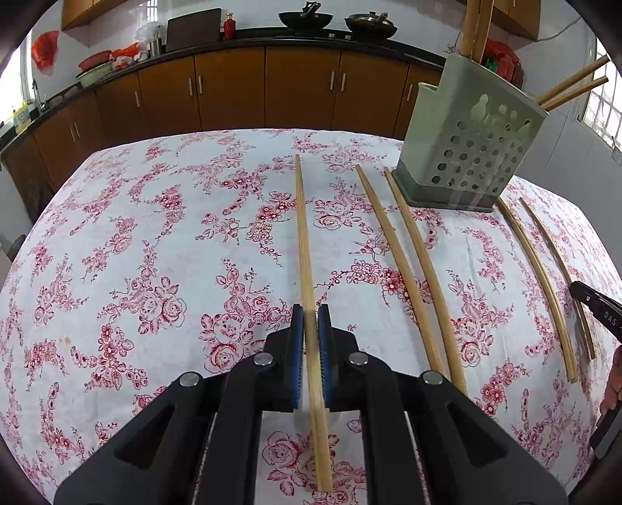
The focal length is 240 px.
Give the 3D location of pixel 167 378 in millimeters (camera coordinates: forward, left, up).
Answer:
(98, 76, -67)

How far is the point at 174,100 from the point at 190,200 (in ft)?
4.322

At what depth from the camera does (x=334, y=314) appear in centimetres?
13.3

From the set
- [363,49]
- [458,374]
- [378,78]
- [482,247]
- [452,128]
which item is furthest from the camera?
[378,78]

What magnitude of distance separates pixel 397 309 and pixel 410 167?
13.3 centimetres

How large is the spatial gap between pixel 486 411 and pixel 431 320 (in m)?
0.076

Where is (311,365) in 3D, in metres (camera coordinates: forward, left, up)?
(0.111, -0.001, -0.056)

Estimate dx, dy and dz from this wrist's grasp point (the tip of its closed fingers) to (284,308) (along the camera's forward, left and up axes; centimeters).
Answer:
(0.2, 1.4, 0.3)

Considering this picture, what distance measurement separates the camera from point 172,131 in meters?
1.137

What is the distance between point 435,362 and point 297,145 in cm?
24.4

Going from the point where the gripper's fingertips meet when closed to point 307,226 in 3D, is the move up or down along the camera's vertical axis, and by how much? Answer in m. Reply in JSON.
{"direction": "up", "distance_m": 0.054}

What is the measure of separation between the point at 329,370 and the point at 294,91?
4.340 feet

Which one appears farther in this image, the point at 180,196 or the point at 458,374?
the point at 180,196

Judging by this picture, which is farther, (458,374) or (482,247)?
(482,247)

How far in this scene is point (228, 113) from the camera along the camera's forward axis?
1116 mm

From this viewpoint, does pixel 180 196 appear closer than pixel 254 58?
Yes

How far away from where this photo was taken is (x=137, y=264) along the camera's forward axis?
0.139m

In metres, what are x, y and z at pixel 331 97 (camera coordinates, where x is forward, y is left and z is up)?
(1.086, -0.115, 0.830)

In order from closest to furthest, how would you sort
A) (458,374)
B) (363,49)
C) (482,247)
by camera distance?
(458,374) < (482,247) < (363,49)

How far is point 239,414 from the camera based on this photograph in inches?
1.94

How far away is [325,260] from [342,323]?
4.5 centimetres

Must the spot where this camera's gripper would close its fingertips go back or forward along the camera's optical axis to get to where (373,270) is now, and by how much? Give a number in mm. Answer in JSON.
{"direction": "forward", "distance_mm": 24}

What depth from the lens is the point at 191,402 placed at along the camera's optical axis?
5.2 cm

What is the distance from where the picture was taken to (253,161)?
22.4cm

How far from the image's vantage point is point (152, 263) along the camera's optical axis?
0.464 feet

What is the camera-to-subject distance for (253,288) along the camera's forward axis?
0.139 metres

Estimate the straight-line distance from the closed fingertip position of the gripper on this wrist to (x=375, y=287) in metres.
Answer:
0.046
